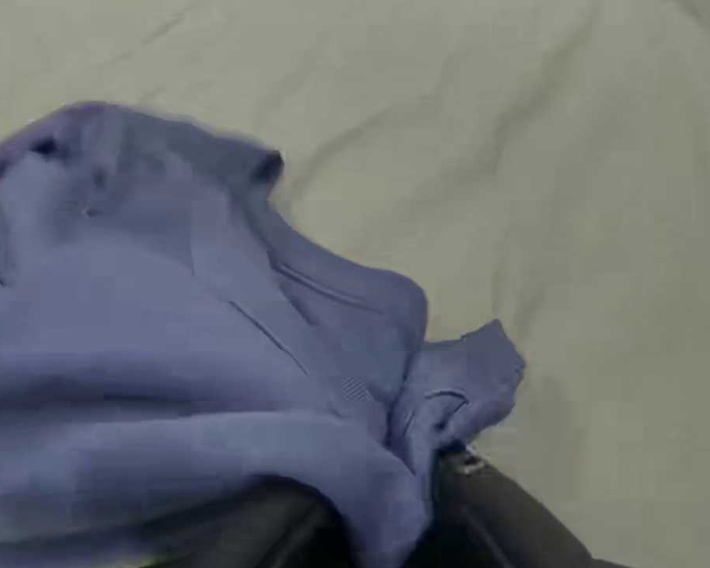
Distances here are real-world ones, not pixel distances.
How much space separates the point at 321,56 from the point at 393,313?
248 mm

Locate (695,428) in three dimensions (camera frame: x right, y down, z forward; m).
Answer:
(0.139, 0.063, 0.142)

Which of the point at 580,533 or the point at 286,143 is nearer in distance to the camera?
the point at 580,533

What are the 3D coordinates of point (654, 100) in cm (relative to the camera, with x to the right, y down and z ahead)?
(22.2, -13.4, 25.9)

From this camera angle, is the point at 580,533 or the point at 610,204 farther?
the point at 610,204

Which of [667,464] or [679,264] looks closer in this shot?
[667,464]

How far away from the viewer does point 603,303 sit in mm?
177

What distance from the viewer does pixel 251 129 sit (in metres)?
0.261

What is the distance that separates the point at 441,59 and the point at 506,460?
10.98 inches

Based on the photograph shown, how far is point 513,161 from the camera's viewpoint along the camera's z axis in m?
0.229

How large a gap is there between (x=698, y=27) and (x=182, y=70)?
0.550m

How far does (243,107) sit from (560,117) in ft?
0.686

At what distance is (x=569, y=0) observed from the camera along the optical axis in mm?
370

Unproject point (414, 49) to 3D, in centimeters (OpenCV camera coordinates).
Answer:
(4.4, -17.9, 30.7)

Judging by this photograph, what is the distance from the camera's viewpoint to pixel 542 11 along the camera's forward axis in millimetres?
349

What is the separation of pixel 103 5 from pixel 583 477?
71.6cm

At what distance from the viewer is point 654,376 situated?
0.156 metres

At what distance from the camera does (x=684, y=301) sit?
0.173m

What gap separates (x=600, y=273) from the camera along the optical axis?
18.5cm

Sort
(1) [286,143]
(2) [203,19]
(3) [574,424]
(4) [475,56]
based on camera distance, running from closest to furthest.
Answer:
(3) [574,424] < (1) [286,143] < (4) [475,56] < (2) [203,19]

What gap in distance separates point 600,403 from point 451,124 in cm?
17.8

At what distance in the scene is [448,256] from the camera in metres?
0.198

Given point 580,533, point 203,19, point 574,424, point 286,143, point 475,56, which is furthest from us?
point 203,19
